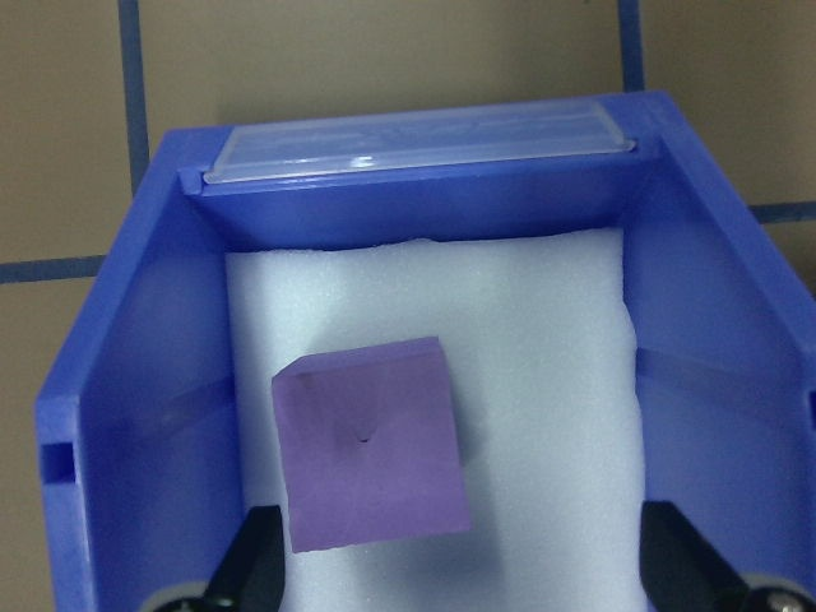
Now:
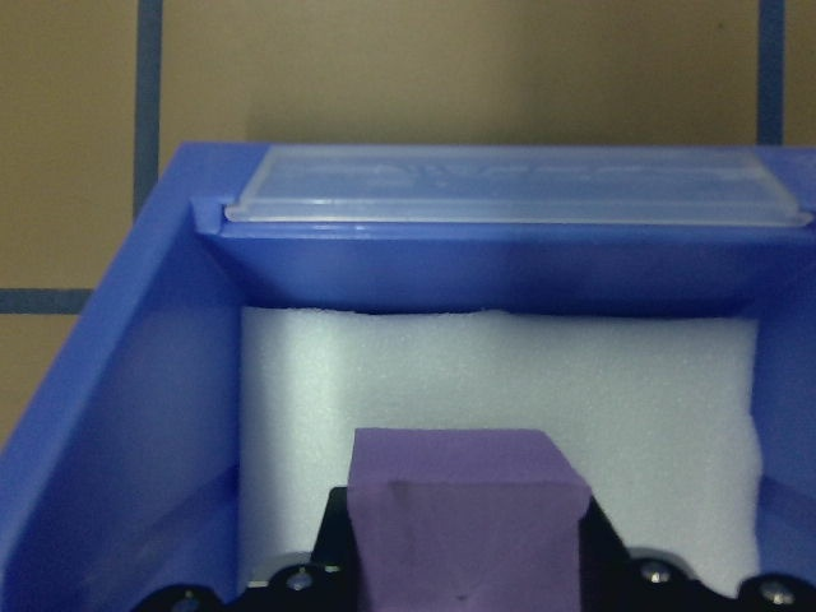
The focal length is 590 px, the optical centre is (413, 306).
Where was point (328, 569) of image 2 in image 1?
on the gripper
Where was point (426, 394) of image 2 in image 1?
[373, 309]
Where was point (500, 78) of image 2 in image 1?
[415, 56]
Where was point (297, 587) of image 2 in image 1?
on the gripper
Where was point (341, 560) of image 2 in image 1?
on the gripper
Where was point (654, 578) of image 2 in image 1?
on the gripper
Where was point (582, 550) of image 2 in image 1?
on the gripper
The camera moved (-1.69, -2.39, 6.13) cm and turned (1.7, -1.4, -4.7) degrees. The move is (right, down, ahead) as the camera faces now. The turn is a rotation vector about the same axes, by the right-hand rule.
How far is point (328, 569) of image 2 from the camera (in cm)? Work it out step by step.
Match in image 1: it moves with the camera, so can't triangulate
Depth ~ 11.3 cm
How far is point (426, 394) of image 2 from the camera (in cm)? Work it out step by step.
Match in image 1: (373, 309)
Lens distortion: small
With the camera's turn undone = (373, 309) rotated by (-1.7, 1.4, 4.7) degrees = (387, 324)
Shift in y = 324 - 394 = -70 px
Pixels from centre = 324 - 306 = 18 px
Depth = (focal length * move down - pixels from centre * move ahead) / shift = (590 * (-2.39) - 18 * 6.13) / (-70) = (-1410.1 - 110.34) / (-70) = -1520.44 / (-70) = 21.7 cm
